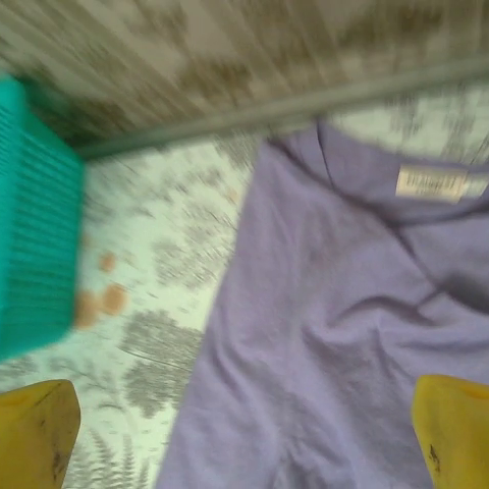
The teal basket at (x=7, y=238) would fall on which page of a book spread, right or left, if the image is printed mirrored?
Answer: Right
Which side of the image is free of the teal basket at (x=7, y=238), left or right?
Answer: Right
